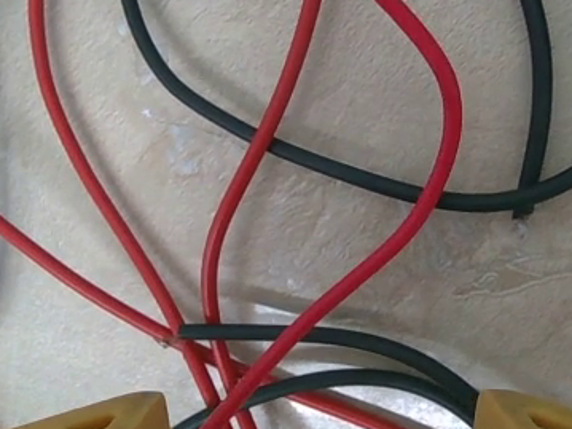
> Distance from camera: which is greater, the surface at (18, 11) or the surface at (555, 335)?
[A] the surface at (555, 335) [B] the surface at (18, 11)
B
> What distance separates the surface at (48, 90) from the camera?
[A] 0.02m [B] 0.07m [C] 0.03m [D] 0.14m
D
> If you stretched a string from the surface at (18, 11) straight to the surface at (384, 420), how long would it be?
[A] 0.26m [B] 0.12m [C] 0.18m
B
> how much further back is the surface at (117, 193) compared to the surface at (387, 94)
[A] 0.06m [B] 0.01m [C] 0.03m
C
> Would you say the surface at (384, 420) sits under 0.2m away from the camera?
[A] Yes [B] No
A
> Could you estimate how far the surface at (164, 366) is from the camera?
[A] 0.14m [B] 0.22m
A
